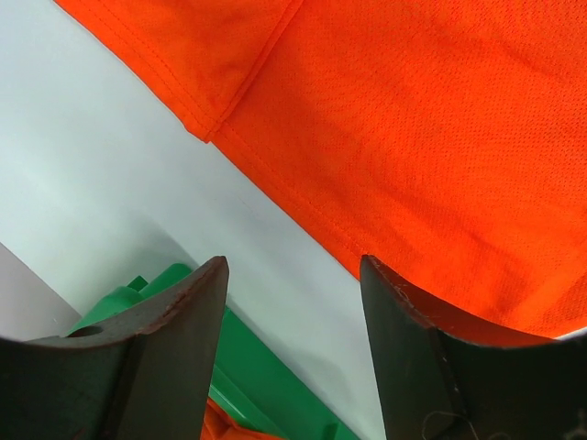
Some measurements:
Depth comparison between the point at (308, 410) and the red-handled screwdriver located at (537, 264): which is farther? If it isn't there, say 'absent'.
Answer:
absent
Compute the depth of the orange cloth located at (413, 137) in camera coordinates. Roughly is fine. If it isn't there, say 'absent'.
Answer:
~16 cm
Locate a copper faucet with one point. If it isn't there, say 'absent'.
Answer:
absent
